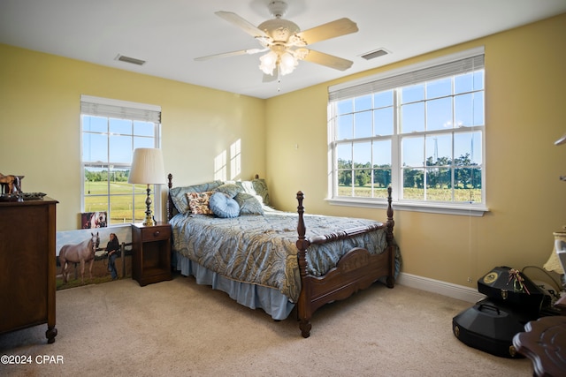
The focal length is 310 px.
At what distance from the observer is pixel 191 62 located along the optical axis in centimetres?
346

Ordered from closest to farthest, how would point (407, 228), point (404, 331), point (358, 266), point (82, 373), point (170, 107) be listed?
point (82, 373), point (404, 331), point (358, 266), point (407, 228), point (170, 107)

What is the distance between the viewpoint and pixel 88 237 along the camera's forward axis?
11.4 feet

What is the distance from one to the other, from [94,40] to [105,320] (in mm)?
2518

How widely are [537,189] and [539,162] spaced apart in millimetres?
223

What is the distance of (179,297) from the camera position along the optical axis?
3123 millimetres

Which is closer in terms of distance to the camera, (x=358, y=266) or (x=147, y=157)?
(x=358, y=266)

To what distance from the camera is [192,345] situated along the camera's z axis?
221 centimetres

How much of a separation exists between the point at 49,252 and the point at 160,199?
1.88 m

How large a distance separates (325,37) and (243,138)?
2.89 m

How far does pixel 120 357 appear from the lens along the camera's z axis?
2.06m

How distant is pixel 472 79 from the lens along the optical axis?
301 centimetres

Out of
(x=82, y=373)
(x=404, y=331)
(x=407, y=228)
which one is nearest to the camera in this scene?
(x=82, y=373)

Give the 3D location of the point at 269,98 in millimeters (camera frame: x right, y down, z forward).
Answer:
(-221, -1453, 5031)

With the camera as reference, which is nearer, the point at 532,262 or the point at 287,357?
the point at 287,357

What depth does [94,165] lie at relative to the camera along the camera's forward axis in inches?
141

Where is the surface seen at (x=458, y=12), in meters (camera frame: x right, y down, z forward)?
(1.37, -1.37, 2.44)

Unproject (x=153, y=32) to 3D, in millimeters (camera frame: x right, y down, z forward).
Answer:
(-1138, -1375, 2744)

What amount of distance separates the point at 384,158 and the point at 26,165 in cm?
381

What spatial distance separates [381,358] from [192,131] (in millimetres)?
3496

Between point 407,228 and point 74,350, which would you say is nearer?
point 74,350

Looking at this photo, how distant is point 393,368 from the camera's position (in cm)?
194

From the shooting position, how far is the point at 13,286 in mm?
2070
